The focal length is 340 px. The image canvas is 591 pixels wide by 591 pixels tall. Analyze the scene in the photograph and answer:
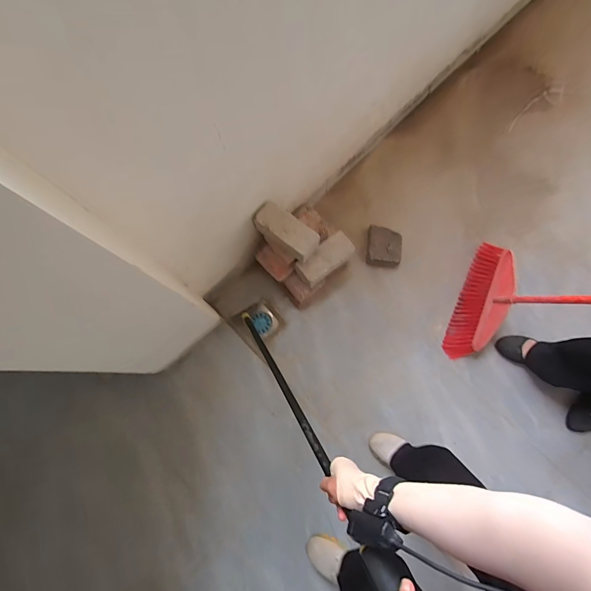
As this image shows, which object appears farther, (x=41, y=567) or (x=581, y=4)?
(x=581, y=4)

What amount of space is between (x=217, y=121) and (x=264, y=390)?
762 mm

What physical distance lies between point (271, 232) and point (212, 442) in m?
0.657

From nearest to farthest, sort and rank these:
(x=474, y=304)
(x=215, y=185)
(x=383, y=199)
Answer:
1. (x=215, y=185)
2. (x=474, y=304)
3. (x=383, y=199)

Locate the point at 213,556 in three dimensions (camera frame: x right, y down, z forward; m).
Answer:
(-0.234, 0.745, 0.970)

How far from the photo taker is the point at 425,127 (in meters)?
1.228

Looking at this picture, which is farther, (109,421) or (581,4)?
(581,4)

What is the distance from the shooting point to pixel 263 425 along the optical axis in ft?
3.434

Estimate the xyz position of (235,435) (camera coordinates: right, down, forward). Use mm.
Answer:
(-185, 429, 1044)

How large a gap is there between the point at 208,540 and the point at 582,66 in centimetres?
213.1

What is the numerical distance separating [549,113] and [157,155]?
1.334m

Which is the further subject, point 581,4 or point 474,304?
point 581,4

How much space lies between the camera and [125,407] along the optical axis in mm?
1051

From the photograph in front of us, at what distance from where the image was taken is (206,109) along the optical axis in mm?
574

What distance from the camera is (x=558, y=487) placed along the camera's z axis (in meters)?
0.995

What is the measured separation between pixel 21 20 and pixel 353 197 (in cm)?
102.9

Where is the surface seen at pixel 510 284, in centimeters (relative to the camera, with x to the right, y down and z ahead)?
(64.3, -3.2, 101.6)

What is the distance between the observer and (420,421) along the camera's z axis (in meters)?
1.067

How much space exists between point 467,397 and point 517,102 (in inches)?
41.21

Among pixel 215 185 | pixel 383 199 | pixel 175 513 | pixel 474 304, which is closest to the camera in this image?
pixel 215 185

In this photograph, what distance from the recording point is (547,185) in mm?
1138

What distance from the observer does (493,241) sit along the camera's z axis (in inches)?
45.21

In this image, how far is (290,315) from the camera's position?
1142 millimetres
